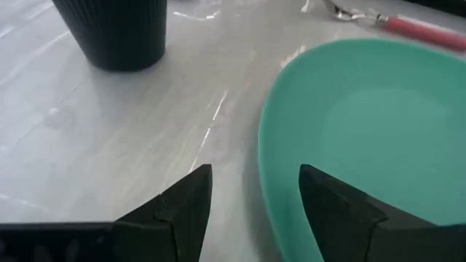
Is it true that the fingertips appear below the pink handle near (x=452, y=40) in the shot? yes
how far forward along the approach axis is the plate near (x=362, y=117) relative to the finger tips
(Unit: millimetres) 65 millimetres
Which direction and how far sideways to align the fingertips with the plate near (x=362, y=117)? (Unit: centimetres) right by 8.1 centimetres
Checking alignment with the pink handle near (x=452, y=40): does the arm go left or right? right
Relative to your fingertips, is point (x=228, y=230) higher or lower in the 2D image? lower
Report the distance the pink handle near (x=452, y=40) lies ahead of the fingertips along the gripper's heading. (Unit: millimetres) 170 millimetres
